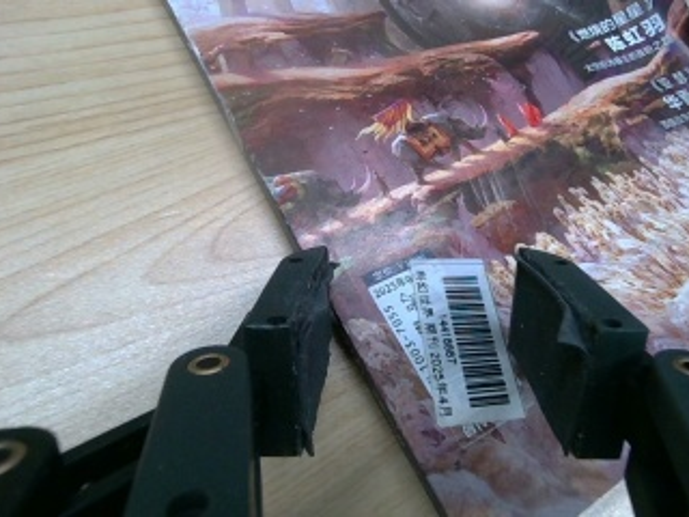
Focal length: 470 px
<question>how long is the barcode sticker
Answer in centimetres. No need to be exact.</question>
<answer>3</answer>
